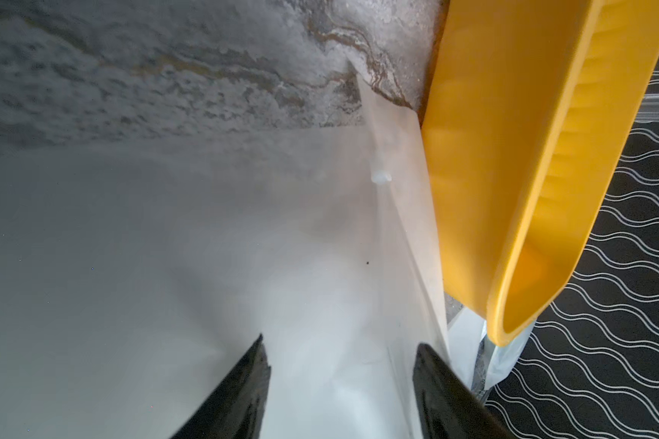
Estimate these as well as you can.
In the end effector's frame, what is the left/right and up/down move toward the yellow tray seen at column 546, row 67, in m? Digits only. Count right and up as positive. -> (0.073, 0.091)
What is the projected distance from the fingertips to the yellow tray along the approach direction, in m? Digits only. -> 0.041
